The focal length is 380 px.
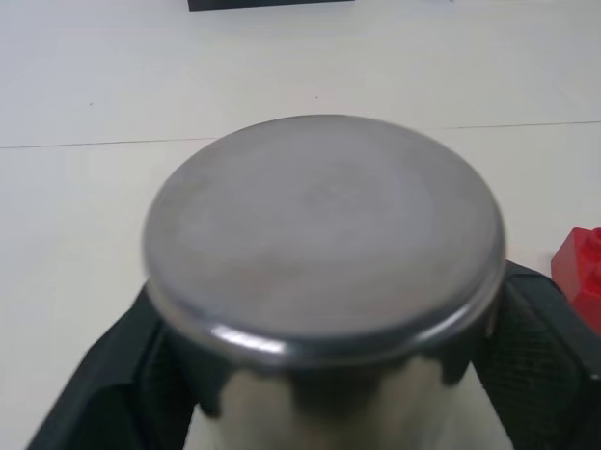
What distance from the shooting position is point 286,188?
62mm

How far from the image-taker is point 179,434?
0.068 m

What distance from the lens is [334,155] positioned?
0.219 ft

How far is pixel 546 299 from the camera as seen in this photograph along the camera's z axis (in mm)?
64

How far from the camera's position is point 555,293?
0.212 ft

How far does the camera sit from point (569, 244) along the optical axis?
0.432 ft

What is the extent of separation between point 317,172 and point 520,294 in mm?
42

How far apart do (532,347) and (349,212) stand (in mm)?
38

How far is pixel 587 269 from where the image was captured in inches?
4.68

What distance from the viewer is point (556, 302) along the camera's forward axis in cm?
6.3

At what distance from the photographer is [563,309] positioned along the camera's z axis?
0.061 metres

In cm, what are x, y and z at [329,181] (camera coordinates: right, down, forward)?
(0.5, -0.7, 6.3)

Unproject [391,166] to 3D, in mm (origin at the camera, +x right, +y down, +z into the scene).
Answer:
(16, -10, 65)

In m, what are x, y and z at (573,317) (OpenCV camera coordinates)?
(0.044, 0.015, 0.060)
